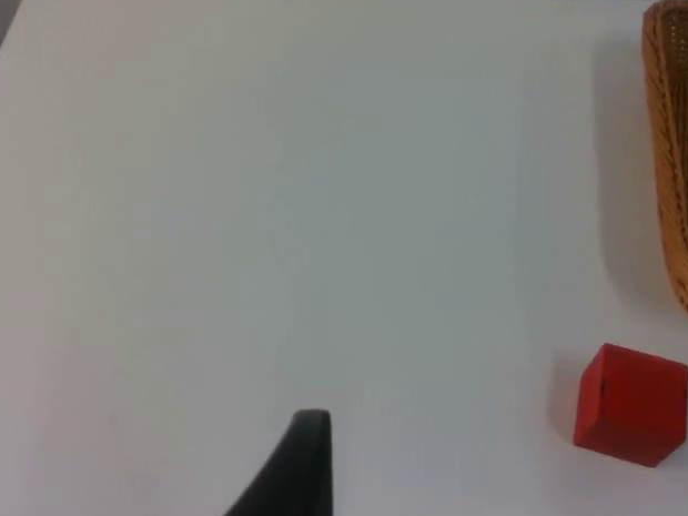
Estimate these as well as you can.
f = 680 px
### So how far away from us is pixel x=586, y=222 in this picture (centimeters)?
51 centimeters

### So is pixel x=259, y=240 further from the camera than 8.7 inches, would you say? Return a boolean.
true

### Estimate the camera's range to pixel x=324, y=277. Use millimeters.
481 millimeters

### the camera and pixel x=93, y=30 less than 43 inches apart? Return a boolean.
true

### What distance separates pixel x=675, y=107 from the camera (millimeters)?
565 millimeters

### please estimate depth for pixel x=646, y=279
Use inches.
19 inches

